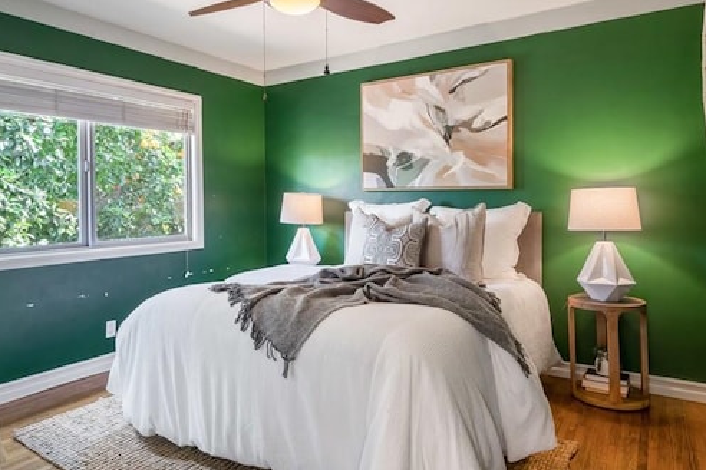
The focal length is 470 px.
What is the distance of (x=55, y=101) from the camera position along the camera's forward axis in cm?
299

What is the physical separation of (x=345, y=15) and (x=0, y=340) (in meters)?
2.79

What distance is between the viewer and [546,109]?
339cm

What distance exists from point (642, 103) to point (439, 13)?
1.42 metres

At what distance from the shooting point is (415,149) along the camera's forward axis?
385 centimetres

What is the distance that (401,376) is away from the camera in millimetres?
1619

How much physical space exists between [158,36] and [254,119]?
1236 millimetres

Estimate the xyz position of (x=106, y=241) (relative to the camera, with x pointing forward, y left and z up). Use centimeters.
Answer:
(339, 183, -5)

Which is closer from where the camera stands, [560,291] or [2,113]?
[2,113]

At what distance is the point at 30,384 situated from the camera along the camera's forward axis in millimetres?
2900

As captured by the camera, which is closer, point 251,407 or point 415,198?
point 251,407

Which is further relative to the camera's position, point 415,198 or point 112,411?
point 415,198

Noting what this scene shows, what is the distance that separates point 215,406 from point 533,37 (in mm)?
3135

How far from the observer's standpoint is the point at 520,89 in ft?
11.4

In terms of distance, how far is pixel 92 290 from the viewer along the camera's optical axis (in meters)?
3.26

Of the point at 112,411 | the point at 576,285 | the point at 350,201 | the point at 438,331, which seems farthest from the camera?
the point at 350,201

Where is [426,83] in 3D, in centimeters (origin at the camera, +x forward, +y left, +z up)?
(376, -57, 119)

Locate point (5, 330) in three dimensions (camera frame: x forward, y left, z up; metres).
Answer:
(2.78, 2.14, -0.59)

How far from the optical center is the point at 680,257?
304cm

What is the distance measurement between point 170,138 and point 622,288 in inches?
134

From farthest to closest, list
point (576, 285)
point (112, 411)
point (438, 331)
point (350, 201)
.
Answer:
point (350, 201), point (576, 285), point (112, 411), point (438, 331)

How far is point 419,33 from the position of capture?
3.68m

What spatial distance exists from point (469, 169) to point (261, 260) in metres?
2.22
